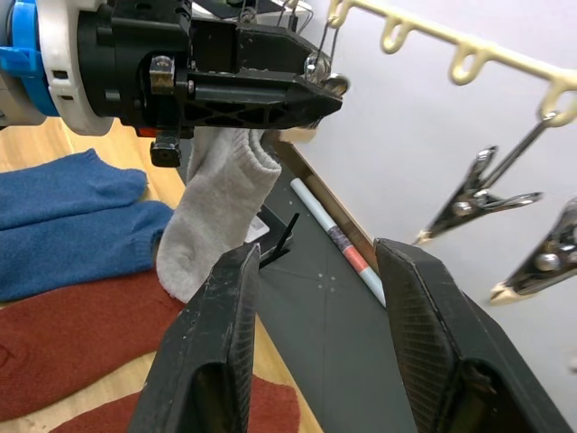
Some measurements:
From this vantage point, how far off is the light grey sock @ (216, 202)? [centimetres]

Somewhere near 24.7 centimetres.

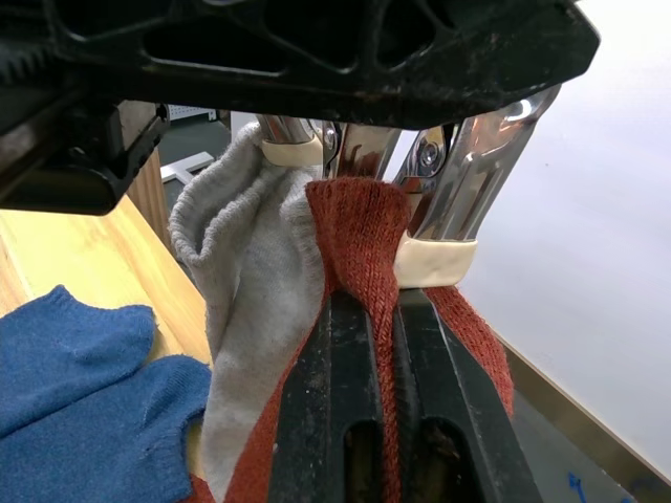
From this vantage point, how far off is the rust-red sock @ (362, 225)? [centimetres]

Somewhere near 8.1 centimetres.

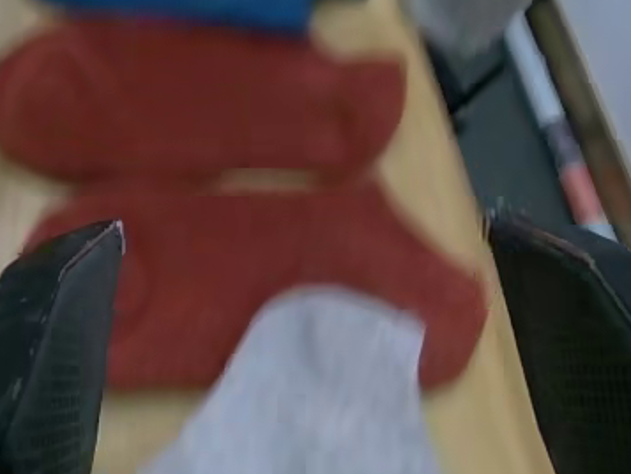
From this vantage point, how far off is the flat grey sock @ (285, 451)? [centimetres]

Somewhere near 24.7 centimetres.

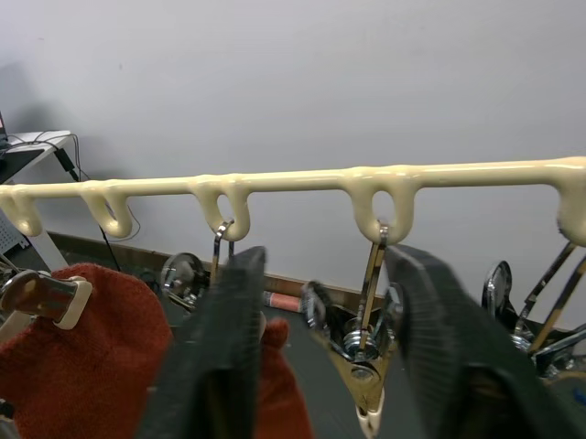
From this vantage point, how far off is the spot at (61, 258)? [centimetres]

Somewhere near 98.2 centimetres.

